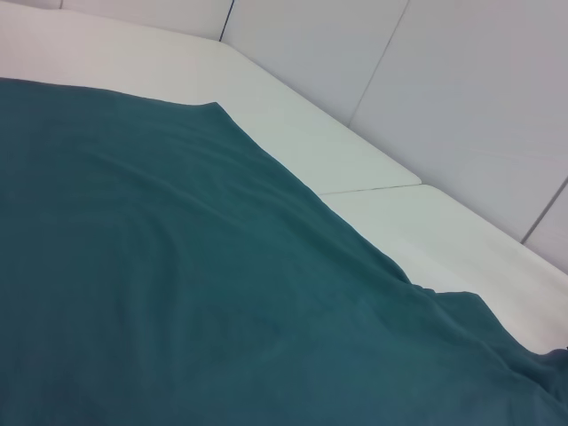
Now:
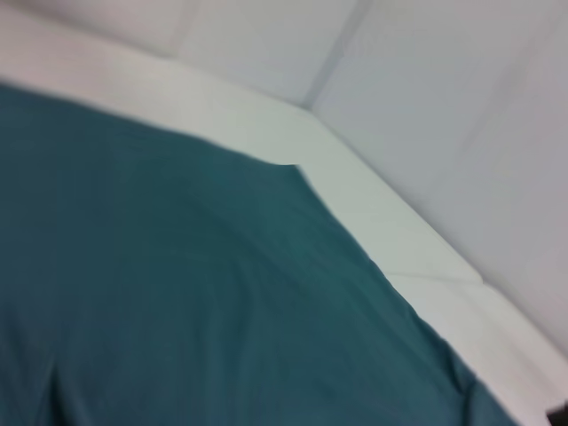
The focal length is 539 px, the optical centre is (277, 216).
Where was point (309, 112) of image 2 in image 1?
[223, 43]
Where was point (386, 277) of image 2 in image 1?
[323, 200]
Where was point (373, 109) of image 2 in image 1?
[287, 28]
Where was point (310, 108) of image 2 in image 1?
[222, 39]
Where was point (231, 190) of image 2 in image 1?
[143, 141]
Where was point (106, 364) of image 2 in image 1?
[17, 354]
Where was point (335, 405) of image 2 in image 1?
[280, 338]
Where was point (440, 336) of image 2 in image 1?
[383, 247]
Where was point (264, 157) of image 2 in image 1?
[178, 100]
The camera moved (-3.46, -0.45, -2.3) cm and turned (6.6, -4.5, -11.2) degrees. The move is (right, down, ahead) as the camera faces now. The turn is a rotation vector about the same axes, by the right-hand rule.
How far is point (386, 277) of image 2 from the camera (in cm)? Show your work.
In image 1: (323, 200)
Lens distortion: small
Corrected for the turn = (323, 200) rotated by (-6.6, 4.5, 11.2) degrees = (362, 276)
Shift in x = 362 - 386 = -24 px
Pixels from centre = 362 - 277 = 85 px
Depth = (focal length * move right - pixels from centre * move ahead) / shift = (539 * (-3.46) - 85 * (-2.3)) / (-24) = (-1864.94 - (-195.5)) / (-24) = -1669.44 / (-24) = 69.6 cm
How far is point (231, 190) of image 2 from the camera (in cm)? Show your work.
In image 1: (143, 141)
Lens distortion: small
Corrected for the turn = (143, 141) rotated by (-6.6, 4.5, 11.2) degrees = (199, 184)
Shift in x = 199 - 231 = -32 px
Pixels from centre = 199 - 277 = -78 px
Depth = (focal length * move right - pixels from centre * move ahead) / shift = (539 * (-3.46) - (-78) * (-2.3)) / (-32) = (-1864.94 - 179.4) / (-32) = -2044.34 / (-32) = 63.9 cm
